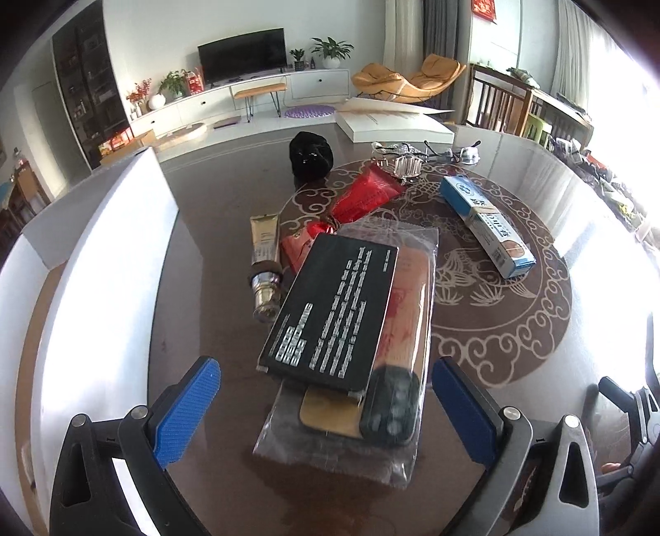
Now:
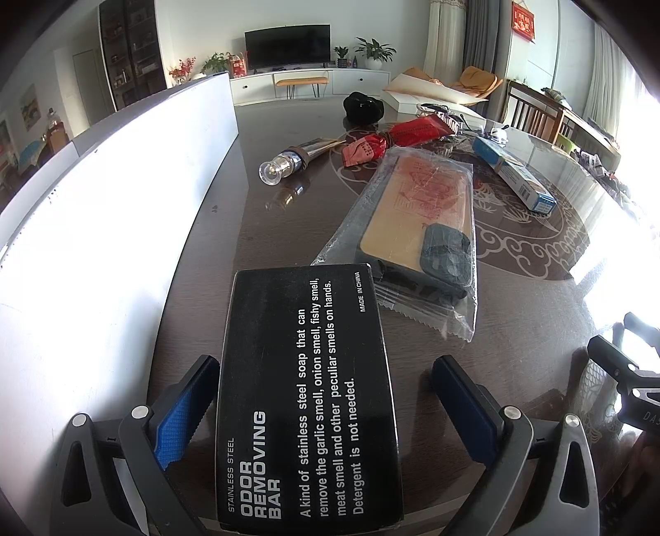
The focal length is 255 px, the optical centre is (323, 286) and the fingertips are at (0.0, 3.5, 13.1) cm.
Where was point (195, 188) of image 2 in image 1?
[142, 314]
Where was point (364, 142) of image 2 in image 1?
[310, 238]
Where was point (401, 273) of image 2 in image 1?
[340, 439]
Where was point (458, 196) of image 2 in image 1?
[415, 304]
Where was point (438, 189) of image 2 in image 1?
[390, 299]
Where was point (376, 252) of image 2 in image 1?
[316, 421]
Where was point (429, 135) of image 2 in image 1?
[378, 203]
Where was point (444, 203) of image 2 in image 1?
[397, 324]
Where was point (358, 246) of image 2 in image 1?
[298, 416]
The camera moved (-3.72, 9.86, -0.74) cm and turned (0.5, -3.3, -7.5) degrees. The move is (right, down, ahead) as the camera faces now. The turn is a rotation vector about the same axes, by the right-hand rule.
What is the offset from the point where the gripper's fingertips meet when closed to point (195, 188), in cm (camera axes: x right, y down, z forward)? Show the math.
In image 1: (142, 314)
Lens distortion: too large to triangulate
Depth by eye ≈ 18.2 cm
Right of the camera ≈ -10.6 cm
Down from the camera ≈ -8.1 cm
From the fingertips = (right, down, depth) − fingertips = (-10.6, -8.1, 18.2) − (0.0, 3.5, 13.1) = (-10.6, -11.6, 5.1) cm
Would the fingertips close on that exact spot? no
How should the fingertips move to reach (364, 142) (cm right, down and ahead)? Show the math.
In image 1: (310, 238)
Lens distortion: too large to triangulate
Depth by eye ≈ 21.6 cm
Right of the camera ≈ 4.0 cm
Down from the camera ≈ -13.9 cm
From the fingertips = (right, down, depth) − fingertips = (4.0, -13.9, 21.6) − (0.0, 3.5, 13.1) = (4.0, -17.4, 8.5) cm
Would the fingertips close on that exact spot? no
